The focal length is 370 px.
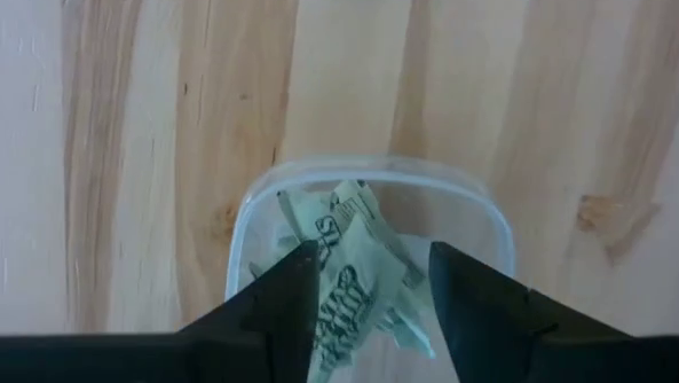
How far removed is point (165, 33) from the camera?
14.0 centimetres

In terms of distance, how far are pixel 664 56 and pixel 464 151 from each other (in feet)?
0.299

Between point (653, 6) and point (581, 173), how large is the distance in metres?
0.071

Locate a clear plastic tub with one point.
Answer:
(459, 218)

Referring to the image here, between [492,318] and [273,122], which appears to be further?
[273,122]

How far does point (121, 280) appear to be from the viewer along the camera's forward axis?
161 millimetres

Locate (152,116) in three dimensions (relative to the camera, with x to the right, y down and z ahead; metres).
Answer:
(-0.074, -0.030, 0.147)

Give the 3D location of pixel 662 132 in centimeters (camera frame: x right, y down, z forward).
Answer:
(14.0, -2.6, 15.8)

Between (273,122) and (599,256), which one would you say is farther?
(599,256)

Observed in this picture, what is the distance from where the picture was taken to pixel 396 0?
0.142 m

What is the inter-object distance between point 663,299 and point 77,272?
10.71 inches

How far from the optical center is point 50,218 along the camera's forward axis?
154 millimetres

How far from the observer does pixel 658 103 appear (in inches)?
6.13

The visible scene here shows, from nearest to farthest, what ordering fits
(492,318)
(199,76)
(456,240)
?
(492,318)
(199,76)
(456,240)

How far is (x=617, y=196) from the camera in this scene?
6.46 inches

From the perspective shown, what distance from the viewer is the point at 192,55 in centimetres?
14.3

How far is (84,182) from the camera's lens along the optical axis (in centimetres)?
15.1

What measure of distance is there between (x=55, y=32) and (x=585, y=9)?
20.5 centimetres
